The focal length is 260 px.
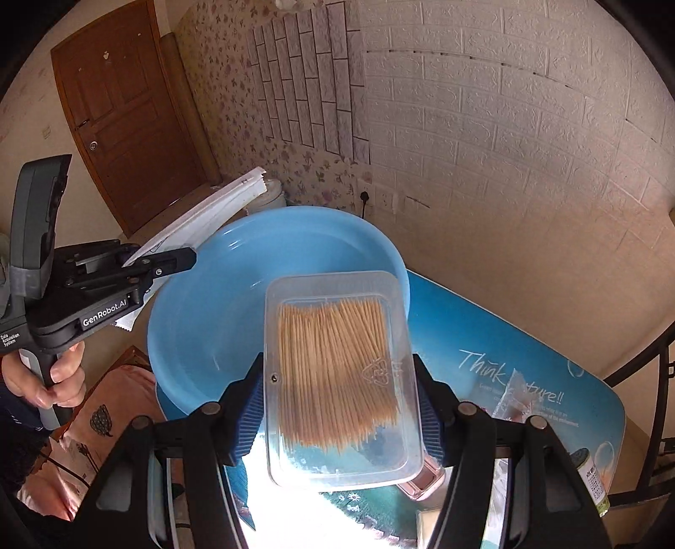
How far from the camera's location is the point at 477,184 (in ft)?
1.904

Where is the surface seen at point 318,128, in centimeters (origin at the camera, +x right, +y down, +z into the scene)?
(-7.8, -62.9, 86.3)

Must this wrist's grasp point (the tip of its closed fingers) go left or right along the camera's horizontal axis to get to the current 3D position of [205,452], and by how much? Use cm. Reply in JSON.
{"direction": "left", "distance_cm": 3.8}

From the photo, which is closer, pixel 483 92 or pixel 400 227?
pixel 483 92

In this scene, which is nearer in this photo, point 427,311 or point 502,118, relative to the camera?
point 427,311

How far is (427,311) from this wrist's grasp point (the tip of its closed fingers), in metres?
0.212

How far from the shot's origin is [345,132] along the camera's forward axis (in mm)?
789

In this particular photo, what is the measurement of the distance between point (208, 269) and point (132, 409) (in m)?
0.399

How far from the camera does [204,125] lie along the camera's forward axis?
1560 mm

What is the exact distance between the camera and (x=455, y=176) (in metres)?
0.617

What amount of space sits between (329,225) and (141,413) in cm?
52.3

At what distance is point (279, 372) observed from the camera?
107 millimetres

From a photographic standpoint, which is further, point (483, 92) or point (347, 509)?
point (483, 92)

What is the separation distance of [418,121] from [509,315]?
0.693 m

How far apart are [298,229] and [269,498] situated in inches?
12.25

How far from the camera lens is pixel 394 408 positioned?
0.322ft

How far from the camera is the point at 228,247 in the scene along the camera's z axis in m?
0.304

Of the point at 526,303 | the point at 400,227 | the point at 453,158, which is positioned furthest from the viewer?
the point at 400,227

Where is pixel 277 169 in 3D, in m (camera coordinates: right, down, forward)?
(-0.333, -0.663, 1.277)

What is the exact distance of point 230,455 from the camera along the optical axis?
0.063m

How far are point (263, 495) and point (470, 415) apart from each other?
0.757ft

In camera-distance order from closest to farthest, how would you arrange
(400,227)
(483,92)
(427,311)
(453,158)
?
(427,311) < (483,92) < (453,158) < (400,227)

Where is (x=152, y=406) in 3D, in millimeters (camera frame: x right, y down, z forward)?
(-398, 250, 405)

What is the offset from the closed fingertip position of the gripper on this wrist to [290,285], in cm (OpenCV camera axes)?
(-2.6, -3.9, 0.2)

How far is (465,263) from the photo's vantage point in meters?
0.787

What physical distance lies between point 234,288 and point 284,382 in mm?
252

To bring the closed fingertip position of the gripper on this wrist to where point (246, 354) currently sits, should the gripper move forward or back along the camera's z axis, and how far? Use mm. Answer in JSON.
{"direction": "forward", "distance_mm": 152}
